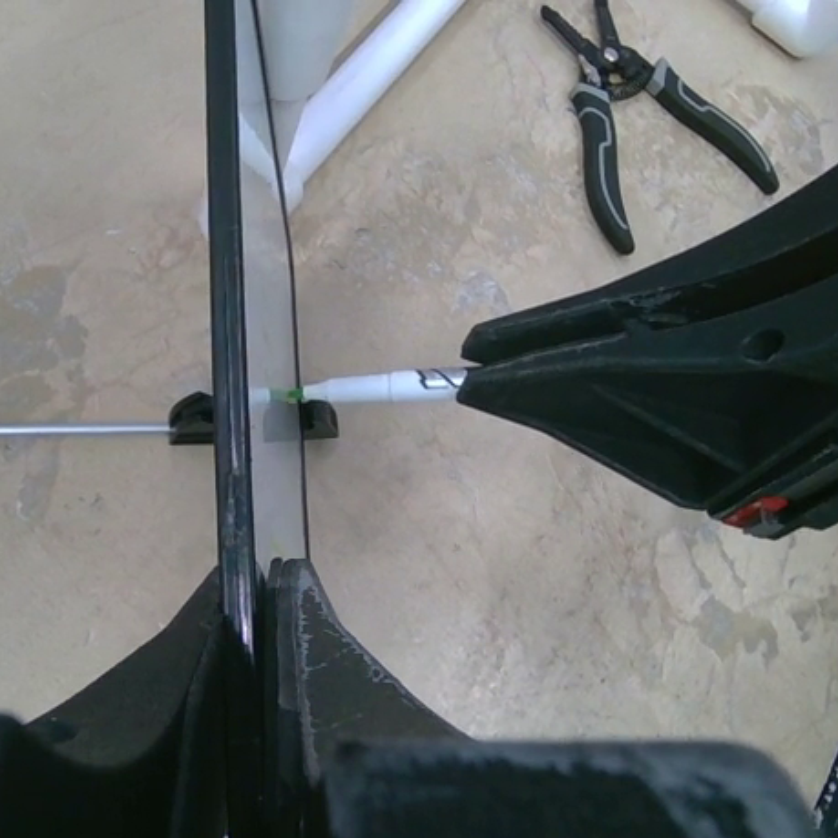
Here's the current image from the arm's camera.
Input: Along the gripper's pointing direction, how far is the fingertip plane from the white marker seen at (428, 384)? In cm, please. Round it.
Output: 9
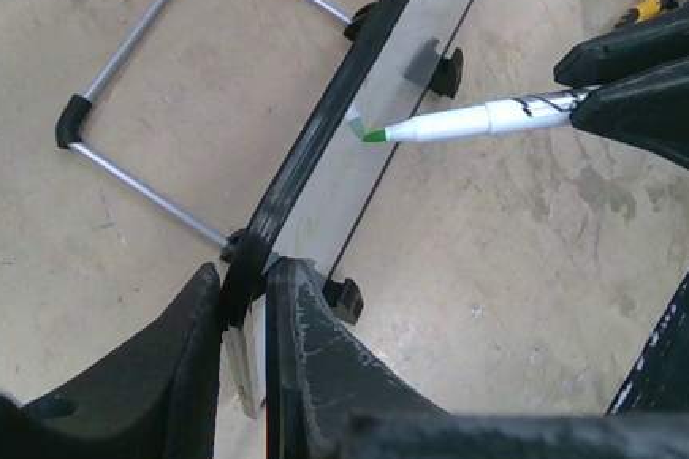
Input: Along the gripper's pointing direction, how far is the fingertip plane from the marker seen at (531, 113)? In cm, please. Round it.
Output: 5
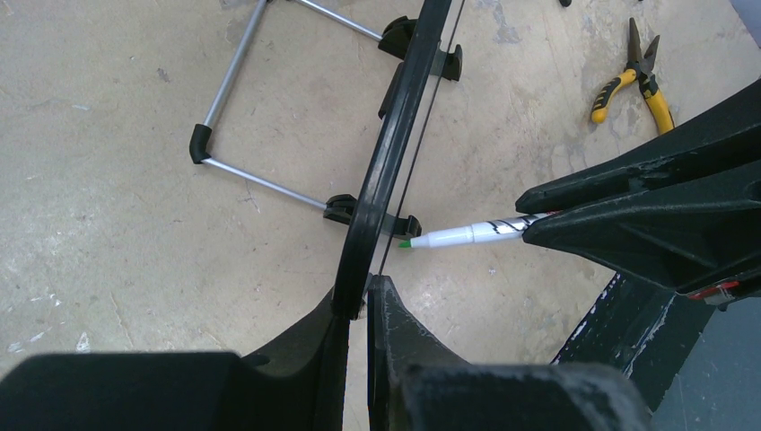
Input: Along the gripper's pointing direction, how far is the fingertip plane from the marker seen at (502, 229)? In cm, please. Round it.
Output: 3
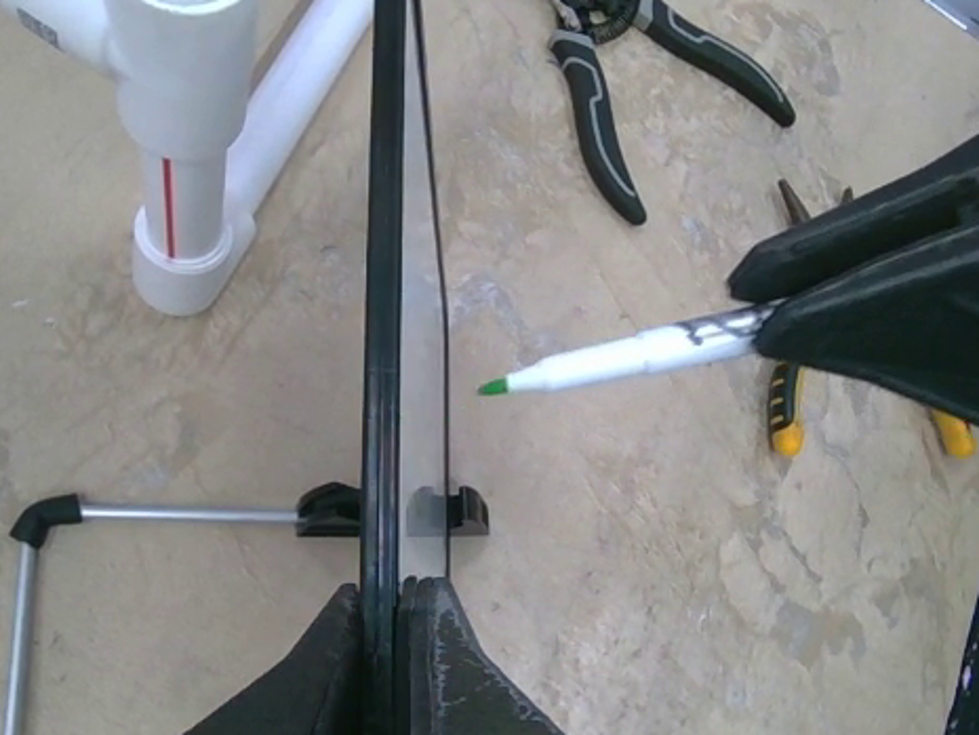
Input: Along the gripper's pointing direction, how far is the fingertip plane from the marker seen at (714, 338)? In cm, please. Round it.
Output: 6
